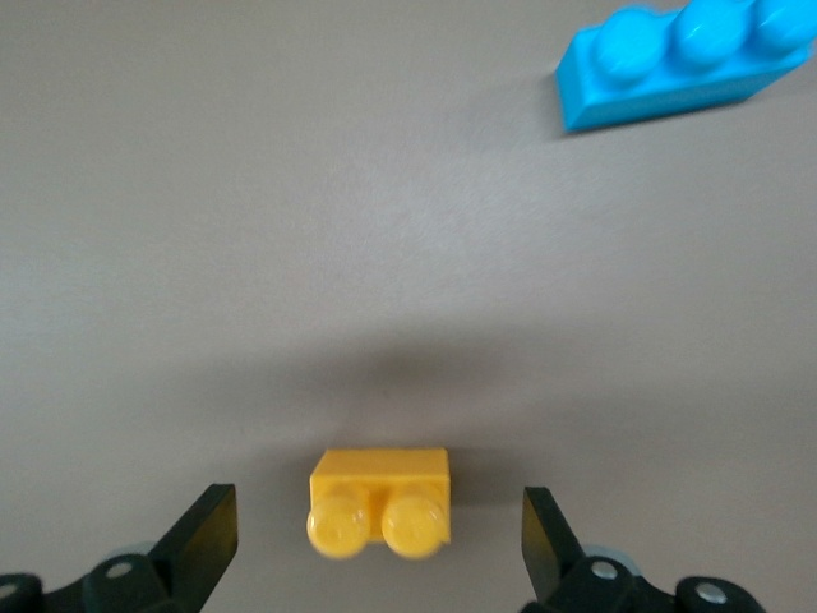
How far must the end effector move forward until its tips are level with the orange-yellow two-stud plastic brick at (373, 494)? 0.048m
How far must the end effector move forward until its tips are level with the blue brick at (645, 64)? 0.042m
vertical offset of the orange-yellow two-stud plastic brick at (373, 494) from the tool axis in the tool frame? 0.021m down
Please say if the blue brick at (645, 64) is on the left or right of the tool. Right
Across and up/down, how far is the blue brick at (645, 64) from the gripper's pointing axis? 0.102m right; 0.156m up
